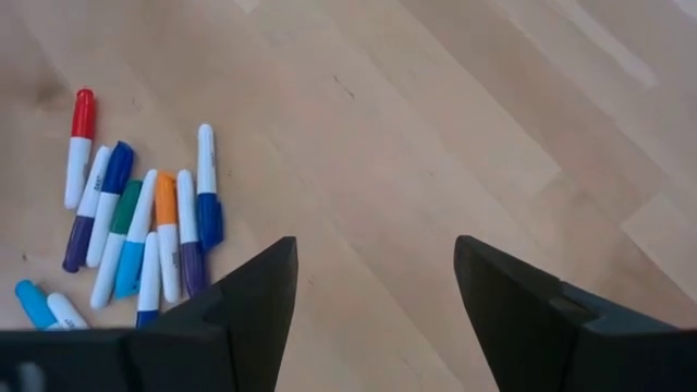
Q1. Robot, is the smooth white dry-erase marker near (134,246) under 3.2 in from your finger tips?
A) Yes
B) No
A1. B

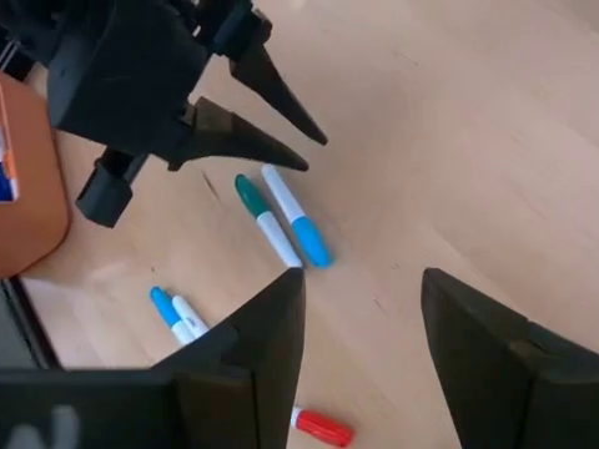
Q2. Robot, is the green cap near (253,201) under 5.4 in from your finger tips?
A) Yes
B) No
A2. B

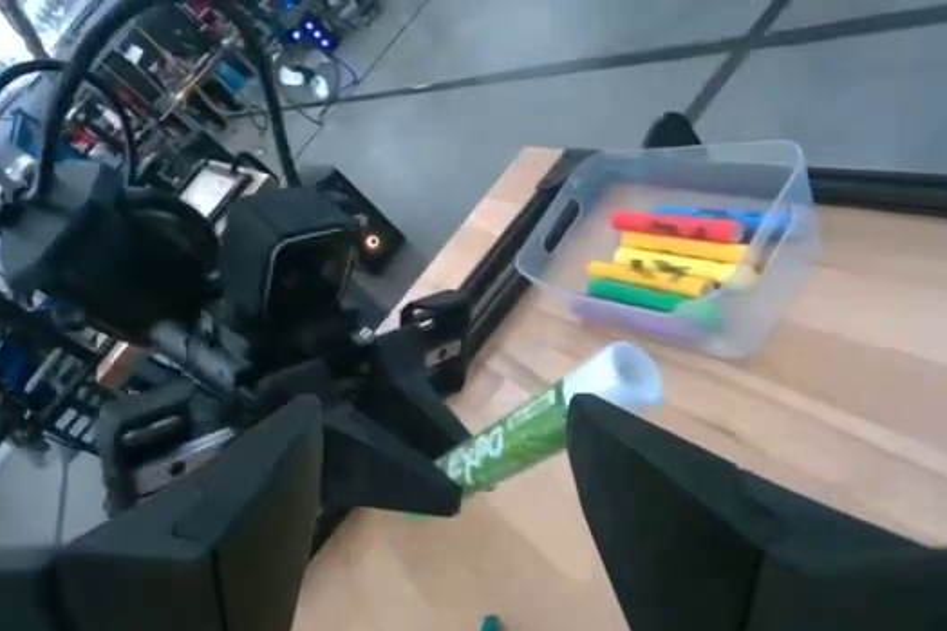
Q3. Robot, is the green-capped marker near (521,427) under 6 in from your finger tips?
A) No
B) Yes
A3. B

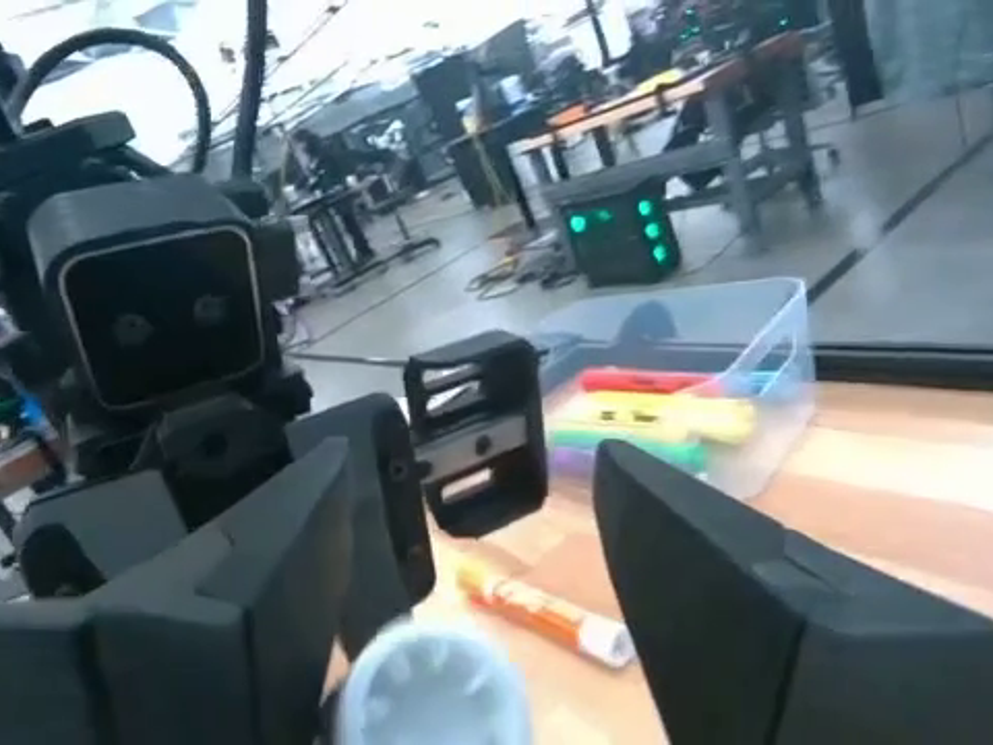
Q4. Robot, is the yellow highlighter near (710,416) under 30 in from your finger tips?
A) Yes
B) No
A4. A

